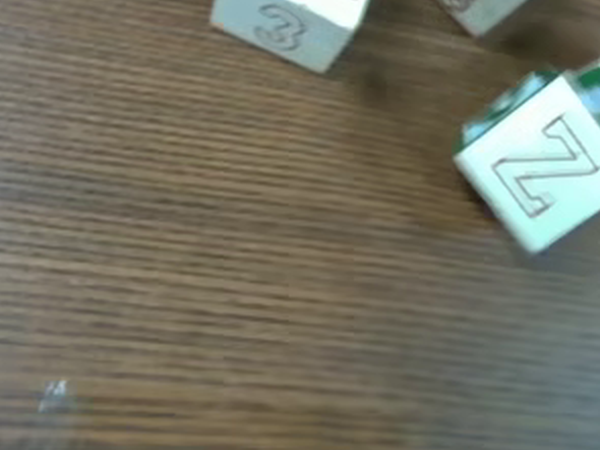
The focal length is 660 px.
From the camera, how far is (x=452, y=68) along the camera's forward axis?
18.0 cm

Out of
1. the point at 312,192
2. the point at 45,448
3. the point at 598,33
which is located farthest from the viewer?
the point at 598,33

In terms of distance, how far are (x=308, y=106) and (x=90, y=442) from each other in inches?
3.73

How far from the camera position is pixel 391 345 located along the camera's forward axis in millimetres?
167

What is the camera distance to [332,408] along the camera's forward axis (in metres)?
0.16

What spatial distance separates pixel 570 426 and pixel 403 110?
98 millimetres

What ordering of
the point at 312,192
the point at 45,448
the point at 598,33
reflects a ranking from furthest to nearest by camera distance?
the point at 598,33, the point at 312,192, the point at 45,448

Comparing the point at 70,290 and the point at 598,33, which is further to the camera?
the point at 598,33

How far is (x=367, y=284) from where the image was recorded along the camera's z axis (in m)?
0.17

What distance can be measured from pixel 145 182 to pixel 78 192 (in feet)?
0.05

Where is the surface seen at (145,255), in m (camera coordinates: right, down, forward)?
(-0.036, 0.007, 0.157)

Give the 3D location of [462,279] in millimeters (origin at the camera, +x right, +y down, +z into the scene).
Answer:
(44, 15, 173)

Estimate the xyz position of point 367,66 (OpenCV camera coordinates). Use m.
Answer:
(0.018, -0.041, 0.174)

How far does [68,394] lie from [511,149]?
0.379 feet

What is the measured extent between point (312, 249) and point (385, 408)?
0.145 feet

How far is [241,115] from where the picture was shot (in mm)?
166

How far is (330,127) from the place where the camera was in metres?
0.17

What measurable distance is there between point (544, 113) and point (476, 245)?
0.04 metres

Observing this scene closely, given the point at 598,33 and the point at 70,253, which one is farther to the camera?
the point at 598,33

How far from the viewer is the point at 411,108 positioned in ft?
0.58

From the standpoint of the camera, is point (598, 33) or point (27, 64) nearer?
point (27, 64)

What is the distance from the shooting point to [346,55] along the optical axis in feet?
0.57

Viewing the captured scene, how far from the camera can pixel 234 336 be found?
0.16m
